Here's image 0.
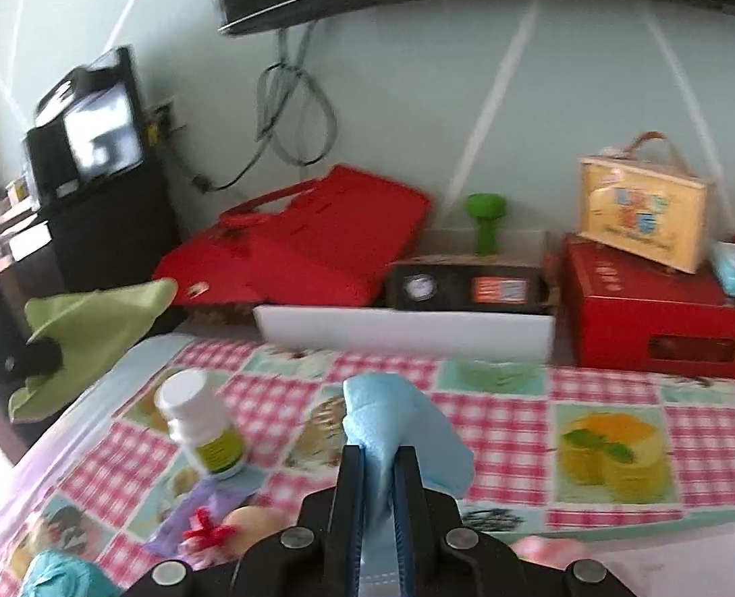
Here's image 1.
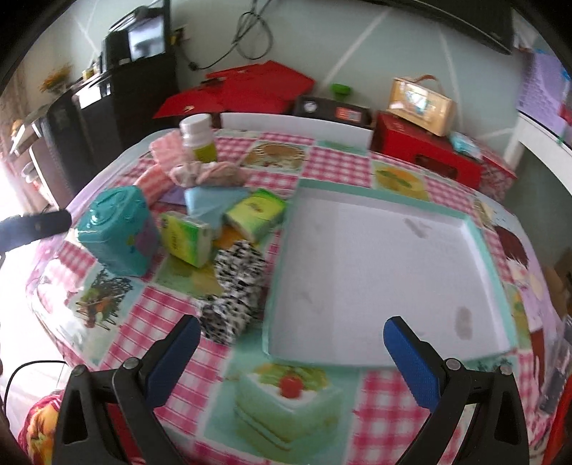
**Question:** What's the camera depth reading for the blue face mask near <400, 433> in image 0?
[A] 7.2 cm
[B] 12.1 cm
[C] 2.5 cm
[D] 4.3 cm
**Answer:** [B]

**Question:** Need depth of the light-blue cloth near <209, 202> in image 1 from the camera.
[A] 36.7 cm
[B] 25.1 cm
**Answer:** [B]

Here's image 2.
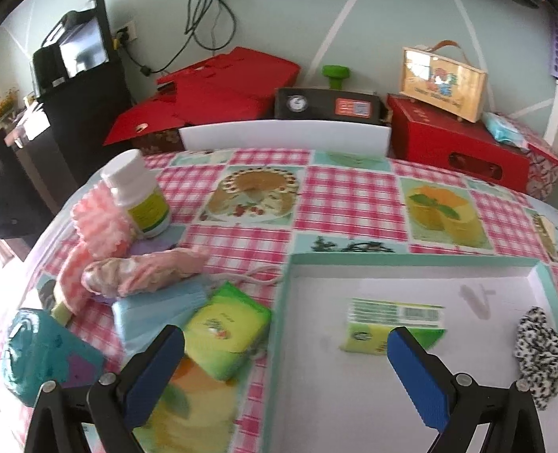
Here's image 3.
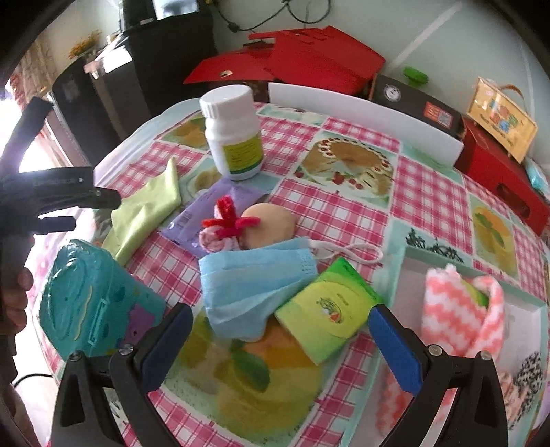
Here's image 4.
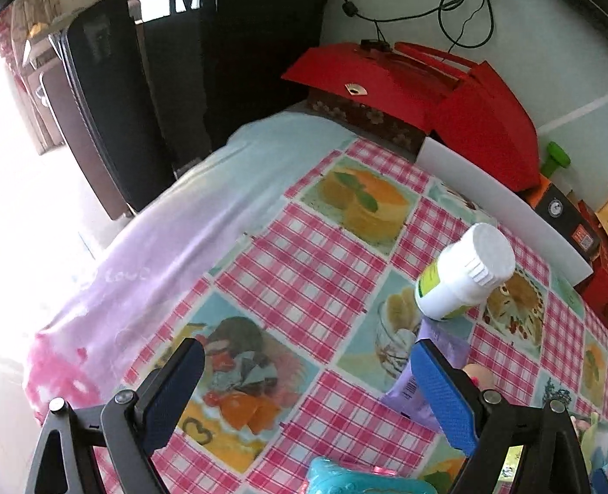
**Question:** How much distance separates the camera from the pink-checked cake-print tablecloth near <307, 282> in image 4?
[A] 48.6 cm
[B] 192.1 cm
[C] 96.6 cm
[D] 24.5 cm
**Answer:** [D]

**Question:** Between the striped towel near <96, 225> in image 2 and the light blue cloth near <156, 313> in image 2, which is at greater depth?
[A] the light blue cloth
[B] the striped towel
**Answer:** [B]

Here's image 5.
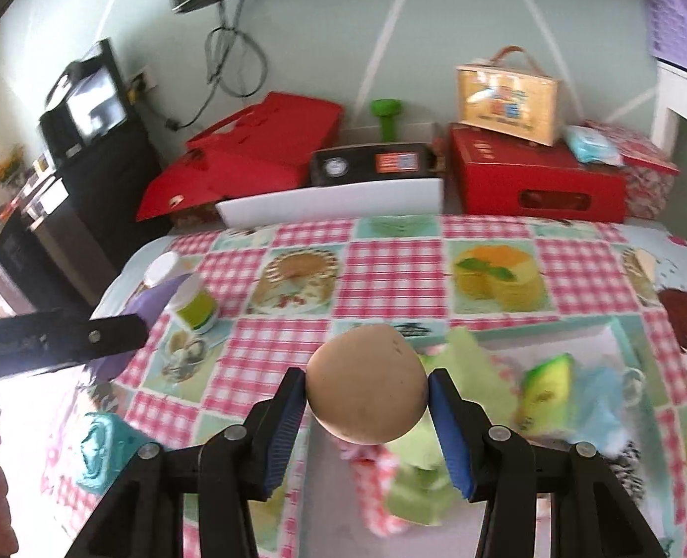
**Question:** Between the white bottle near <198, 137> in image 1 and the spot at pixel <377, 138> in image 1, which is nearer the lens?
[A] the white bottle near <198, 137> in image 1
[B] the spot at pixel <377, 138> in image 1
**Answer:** [A]

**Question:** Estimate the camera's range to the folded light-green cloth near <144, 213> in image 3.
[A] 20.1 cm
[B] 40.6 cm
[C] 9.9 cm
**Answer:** [A]

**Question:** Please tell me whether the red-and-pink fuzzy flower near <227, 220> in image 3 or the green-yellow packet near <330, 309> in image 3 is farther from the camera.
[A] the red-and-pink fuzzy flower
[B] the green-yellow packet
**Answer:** [A]

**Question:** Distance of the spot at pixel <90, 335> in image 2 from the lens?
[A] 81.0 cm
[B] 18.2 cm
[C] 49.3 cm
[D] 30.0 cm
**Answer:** [B]

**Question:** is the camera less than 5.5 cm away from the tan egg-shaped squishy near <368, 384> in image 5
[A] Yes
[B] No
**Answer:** [B]

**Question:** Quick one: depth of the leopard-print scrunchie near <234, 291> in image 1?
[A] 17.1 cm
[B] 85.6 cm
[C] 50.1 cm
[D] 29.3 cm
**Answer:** [A]

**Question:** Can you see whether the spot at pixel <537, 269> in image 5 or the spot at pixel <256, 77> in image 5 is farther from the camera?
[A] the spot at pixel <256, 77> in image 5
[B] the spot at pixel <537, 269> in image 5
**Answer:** [A]

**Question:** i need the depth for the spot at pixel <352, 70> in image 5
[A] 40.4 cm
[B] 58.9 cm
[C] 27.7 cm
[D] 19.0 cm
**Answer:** [B]

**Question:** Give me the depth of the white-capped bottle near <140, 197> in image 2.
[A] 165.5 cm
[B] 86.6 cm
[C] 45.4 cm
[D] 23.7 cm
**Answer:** [D]

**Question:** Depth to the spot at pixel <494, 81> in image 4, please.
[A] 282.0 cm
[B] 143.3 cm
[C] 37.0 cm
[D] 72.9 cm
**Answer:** [C]

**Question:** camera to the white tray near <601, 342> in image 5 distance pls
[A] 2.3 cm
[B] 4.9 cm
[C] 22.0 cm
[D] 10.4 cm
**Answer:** [C]

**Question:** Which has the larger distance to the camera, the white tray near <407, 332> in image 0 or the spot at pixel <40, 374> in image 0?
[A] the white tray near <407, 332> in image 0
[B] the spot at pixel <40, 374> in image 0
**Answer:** [A]

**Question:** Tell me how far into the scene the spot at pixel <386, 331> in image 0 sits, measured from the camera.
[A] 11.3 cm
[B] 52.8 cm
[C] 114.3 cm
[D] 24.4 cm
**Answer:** [B]

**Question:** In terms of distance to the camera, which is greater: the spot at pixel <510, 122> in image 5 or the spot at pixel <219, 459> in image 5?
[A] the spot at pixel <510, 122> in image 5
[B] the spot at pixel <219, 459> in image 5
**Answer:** [A]

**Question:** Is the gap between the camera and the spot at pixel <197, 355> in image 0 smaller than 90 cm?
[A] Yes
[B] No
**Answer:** [A]

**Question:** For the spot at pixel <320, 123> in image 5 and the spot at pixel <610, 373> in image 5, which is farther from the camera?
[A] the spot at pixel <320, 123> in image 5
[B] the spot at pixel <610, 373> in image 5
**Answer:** [A]

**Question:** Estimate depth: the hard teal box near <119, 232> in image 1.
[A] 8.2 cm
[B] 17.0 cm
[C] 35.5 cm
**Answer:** [B]

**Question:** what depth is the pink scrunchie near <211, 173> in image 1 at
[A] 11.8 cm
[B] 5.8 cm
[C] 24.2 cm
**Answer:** [C]

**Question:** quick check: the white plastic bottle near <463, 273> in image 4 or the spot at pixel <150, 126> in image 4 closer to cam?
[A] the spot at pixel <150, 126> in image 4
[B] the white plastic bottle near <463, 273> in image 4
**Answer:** [B]

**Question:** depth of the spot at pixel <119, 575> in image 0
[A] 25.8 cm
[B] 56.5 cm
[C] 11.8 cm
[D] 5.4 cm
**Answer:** [A]

